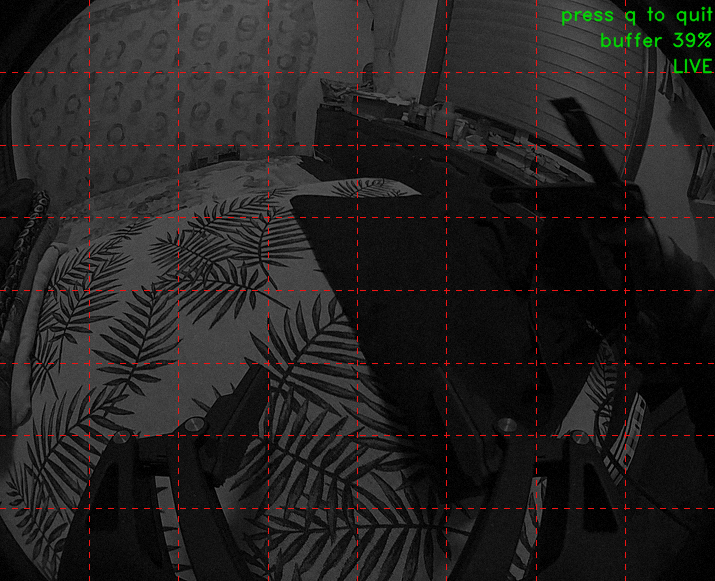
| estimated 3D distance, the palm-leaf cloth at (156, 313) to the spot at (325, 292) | 142 millimetres. |
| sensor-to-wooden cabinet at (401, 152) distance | 1431 millimetres. |
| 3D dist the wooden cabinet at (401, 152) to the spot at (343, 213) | 1390 millimetres. |
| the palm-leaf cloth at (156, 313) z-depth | 179 millimetres. |
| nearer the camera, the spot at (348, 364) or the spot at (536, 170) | The spot at (348, 364). |
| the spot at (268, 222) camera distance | 293 millimetres. |
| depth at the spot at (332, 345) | 189 millimetres. |
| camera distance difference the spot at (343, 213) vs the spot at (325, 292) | 81 millimetres. |
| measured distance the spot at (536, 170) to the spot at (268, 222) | 1528 millimetres. |
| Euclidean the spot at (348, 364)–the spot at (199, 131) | 2062 millimetres. |
